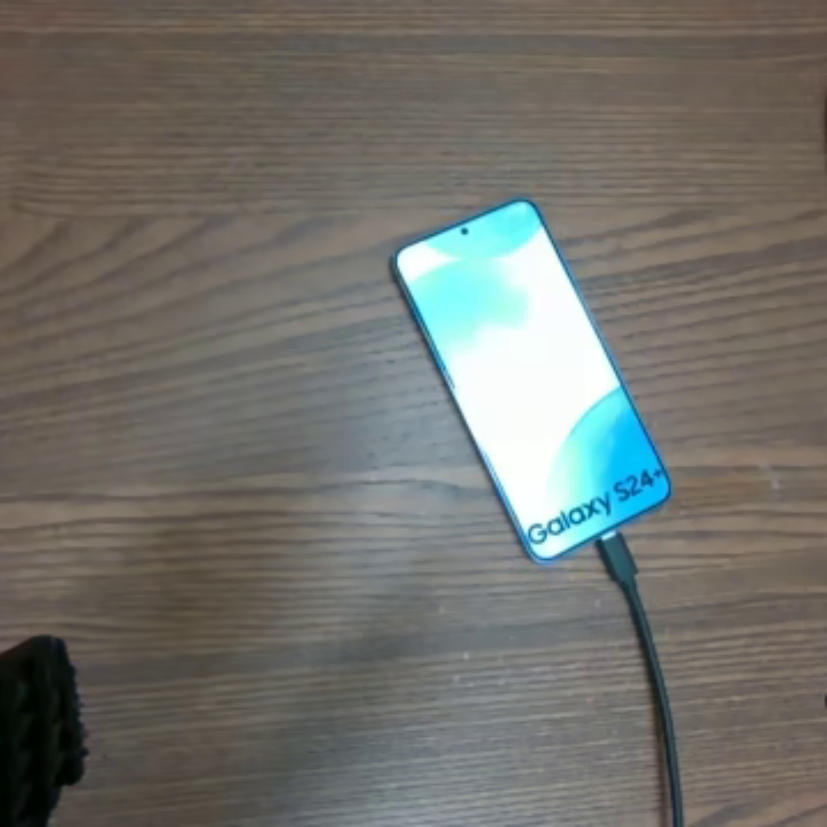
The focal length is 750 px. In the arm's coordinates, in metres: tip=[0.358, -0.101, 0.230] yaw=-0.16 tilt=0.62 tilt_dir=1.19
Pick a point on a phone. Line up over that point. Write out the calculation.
Phone: pixel (534, 377)
Going straight down, the gripper lands at: (350, 572)
Gap right in the image ≈ 0.080 m
Gap up in the image ≈ 0.087 m
Image right, in the arm's axes = (cos(yaw), sin(yaw)) = (cos(-0.16), sin(-0.16)) = (0.987, -0.159)
Image up, in the arm's axes = (-sin(yaw), cos(yaw)) = (0.159, 0.987)
Move = gap right × image right + gap up × image up = 0.080 × (0.987, -0.159) + 0.087 × (0.159, 0.987) = (0.093, 0.073) m
Target = tip + move = (0.358, -0.101) + (0.093, 0.073) = (0.451, -0.028) m
Distance to move = √(0.093² + 0.073²) = 0.118 m
Already lined up (within 0.02 m)? 0.118 ≥ 0.02, so no
